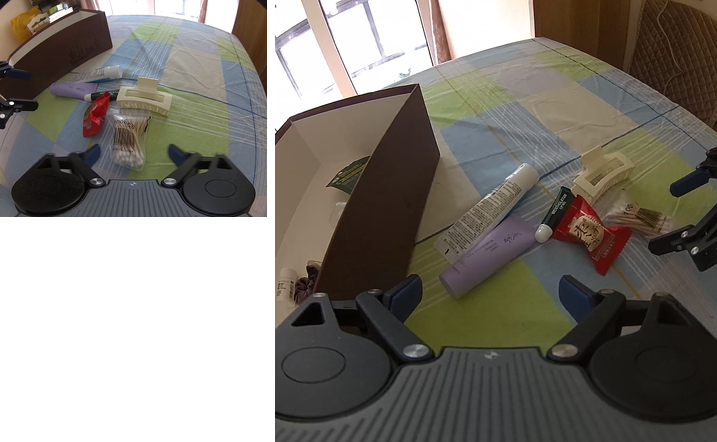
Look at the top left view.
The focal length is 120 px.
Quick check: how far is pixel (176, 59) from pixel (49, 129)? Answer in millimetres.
Approximately 326 millimetres.

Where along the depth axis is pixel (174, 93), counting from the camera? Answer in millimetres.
Roughly 221 millimetres.

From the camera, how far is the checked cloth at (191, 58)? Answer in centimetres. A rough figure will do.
About 27 centimetres from the camera.

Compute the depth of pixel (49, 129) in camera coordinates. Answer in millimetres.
Its depth is about 213 millimetres.

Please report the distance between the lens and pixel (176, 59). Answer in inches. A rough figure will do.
11 inches from the camera.

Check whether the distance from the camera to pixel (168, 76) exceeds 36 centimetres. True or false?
false

